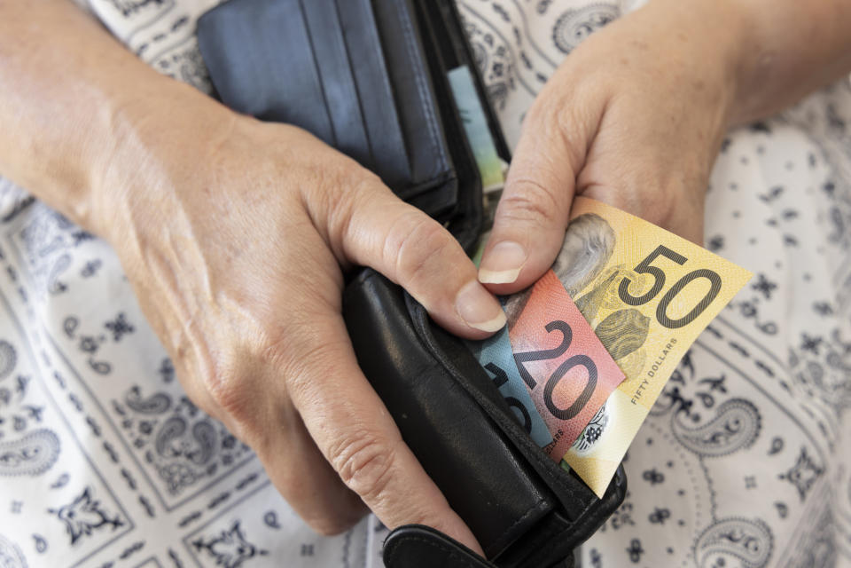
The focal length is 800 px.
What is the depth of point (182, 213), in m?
0.22
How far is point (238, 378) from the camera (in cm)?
21.2
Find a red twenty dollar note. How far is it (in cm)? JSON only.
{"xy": [559, 360], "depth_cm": 19.5}
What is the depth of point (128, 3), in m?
0.25
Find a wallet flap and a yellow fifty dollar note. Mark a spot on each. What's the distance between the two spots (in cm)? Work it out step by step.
Wallet flap: pixel (441, 420), depth ≈ 19.1 cm
Yellow fifty dollar note: pixel (635, 317), depth ≈ 19.3 cm
Difference across the image ≈ 5.2 cm
Depth difference = 19.3 − 19.1 = 0.2 cm
Total distance = √(difference across the image² + depth difference²) = √(5.2² + 0.2²) = 5.2 cm
